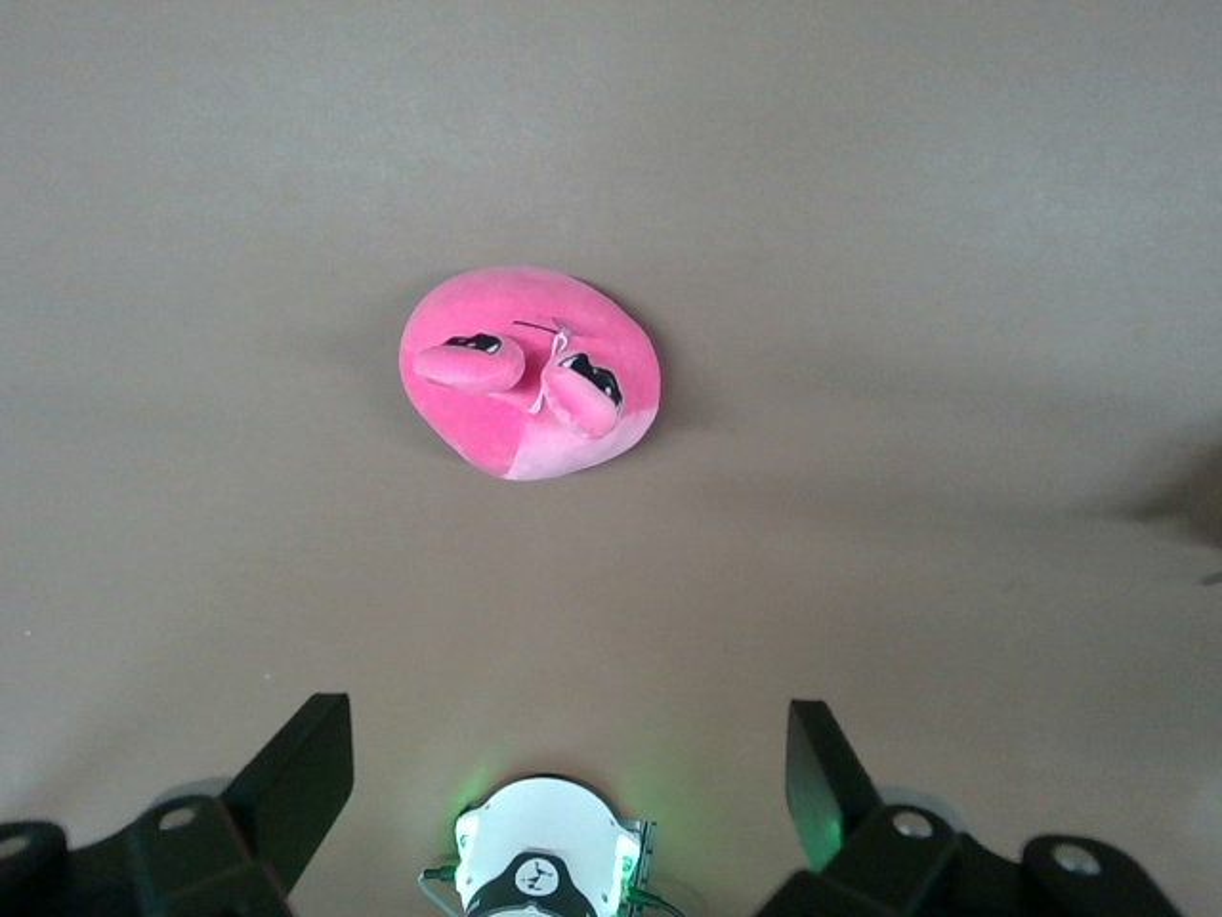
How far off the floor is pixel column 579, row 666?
0.0 centimetres
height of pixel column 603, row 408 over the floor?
17.1 centimetres
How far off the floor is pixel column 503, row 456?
11.6 centimetres
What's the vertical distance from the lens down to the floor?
58.8 centimetres
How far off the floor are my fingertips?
45.0 centimetres
